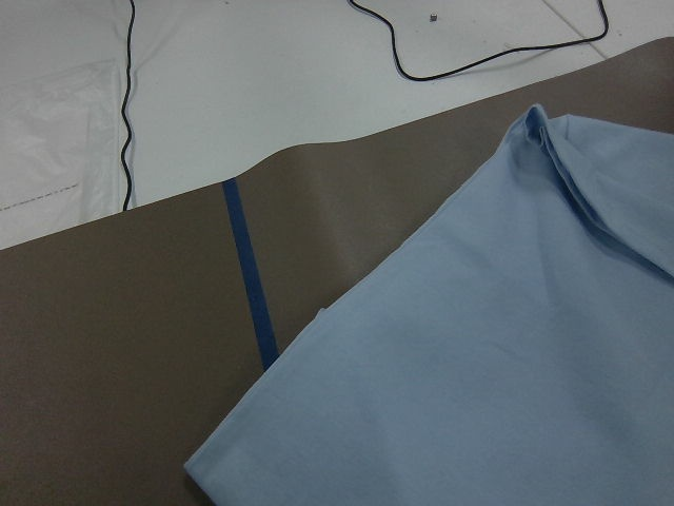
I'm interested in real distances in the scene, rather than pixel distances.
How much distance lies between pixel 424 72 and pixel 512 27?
0.417 feet

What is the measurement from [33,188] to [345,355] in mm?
443

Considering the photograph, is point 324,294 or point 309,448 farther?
point 324,294

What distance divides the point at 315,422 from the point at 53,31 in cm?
73.9

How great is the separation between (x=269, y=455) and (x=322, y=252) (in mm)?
121

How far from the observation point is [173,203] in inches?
13.52

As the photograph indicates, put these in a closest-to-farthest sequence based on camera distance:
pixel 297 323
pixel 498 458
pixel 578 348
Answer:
pixel 498 458 < pixel 578 348 < pixel 297 323

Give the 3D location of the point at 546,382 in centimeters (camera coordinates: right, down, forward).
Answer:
(10.4, 6.3, 24.3)

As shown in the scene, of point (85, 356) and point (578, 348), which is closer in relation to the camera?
point (578, 348)

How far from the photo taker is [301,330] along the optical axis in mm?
277

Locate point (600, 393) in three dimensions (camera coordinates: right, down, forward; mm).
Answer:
(127, 67, 237)

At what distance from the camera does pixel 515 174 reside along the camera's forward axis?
0.32 meters

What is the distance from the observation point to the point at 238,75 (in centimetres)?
59.4

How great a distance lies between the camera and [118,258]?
323mm

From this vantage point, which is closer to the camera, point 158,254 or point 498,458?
point 498,458

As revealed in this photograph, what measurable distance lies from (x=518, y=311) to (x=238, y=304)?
159 millimetres

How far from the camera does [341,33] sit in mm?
617

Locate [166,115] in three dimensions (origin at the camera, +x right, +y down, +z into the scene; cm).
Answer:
(-19.8, -16.3, 56.8)

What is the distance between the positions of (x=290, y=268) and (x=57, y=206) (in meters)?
0.34

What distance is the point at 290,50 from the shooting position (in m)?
0.61

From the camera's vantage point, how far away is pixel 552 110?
1.136ft

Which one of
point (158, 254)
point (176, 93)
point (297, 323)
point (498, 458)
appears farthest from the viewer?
point (176, 93)

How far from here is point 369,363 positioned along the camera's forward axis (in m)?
0.26
